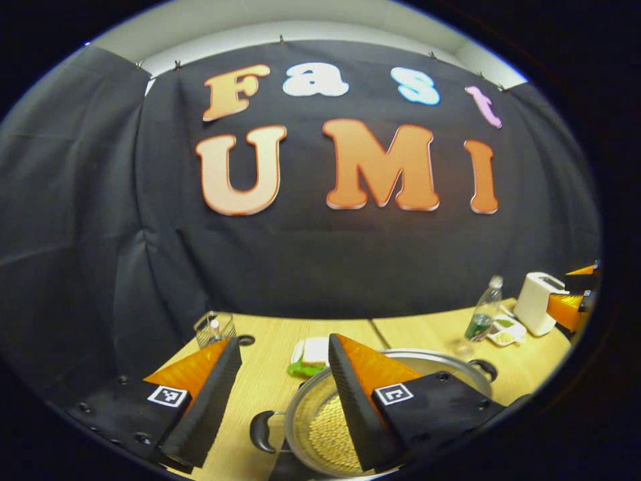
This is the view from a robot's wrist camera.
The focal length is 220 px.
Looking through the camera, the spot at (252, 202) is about 60.9 cm away.
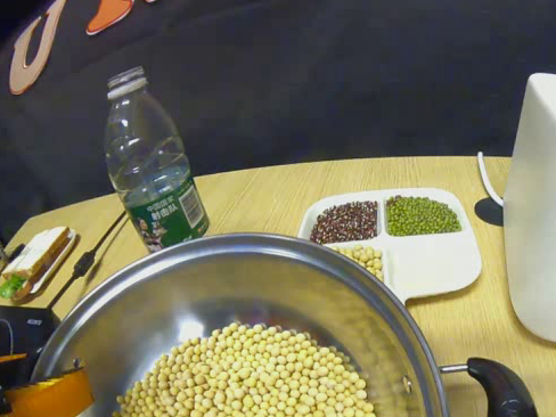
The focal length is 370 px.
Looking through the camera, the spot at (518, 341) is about 18.4 cm away.
